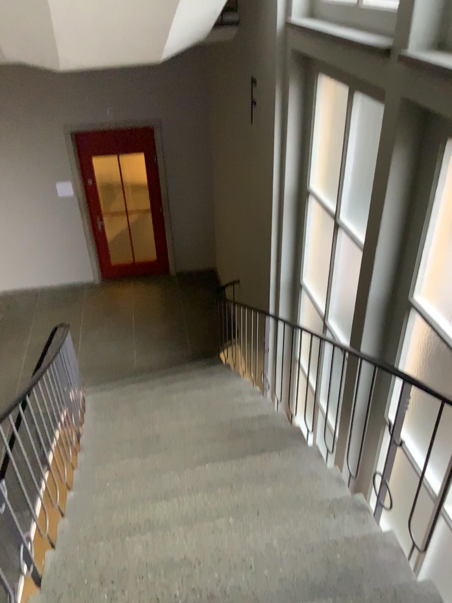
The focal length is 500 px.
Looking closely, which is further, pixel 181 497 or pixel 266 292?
pixel 266 292

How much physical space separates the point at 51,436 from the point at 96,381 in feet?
6.60

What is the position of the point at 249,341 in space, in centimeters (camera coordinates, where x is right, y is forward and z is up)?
(24, 480, -45)

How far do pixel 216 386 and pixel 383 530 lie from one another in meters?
2.60

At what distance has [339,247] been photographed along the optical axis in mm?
3520

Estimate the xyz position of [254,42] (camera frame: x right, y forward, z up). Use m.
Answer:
(0.22, 3.84, 1.94)

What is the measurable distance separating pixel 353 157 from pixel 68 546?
266 centimetres

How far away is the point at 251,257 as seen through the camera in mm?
4891

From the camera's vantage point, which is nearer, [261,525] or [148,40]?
[261,525]

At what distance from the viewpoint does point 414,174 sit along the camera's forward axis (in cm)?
239

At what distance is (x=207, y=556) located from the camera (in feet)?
7.26

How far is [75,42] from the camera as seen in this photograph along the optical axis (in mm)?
3338

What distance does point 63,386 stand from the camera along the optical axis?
3441mm

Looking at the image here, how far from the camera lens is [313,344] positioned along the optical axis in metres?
3.25

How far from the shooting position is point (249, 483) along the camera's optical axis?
2.91 m

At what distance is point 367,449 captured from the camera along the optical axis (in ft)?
9.39

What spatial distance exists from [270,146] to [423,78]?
2258 mm

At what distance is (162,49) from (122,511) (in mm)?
3127

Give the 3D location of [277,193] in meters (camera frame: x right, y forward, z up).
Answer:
(0.46, 4.36, 0.89)

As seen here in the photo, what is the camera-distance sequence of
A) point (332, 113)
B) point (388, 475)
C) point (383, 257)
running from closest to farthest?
point (388, 475)
point (383, 257)
point (332, 113)

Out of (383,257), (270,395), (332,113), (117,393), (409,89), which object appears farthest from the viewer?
(117,393)

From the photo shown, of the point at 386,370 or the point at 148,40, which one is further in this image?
the point at 148,40

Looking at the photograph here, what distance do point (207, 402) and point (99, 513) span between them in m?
1.73
